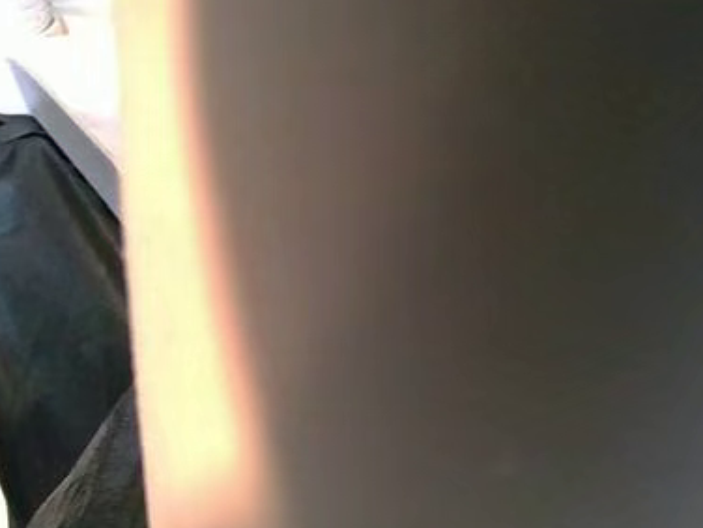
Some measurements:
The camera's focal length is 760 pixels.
Measured from the camera, is the spot at 288,152 farther than the spot at 103,354? Write 1 for yes and 0 for no. -> 0
From where this photo was taken, how far away is the leg at pixel 496,261? A rough figure will do. Tell me briefly. -> The leg at pixel 496,261 sits about 48 millimeters away.
Does the spot at 619,392 appear closer to the camera than the spot at 103,180 in this picture? Write 1 for yes and 0 for no. -> 1
How far off is the spot at 294,322 from whoever took this picture? A rough figure will do. Tell me briefly. -> 52 millimeters from the camera.
In the actual world, the leg at pixel 496,261 is how far from the spot at 288,152? A rough figure will do. Tell me briefly. -> Close to 15 millimeters.
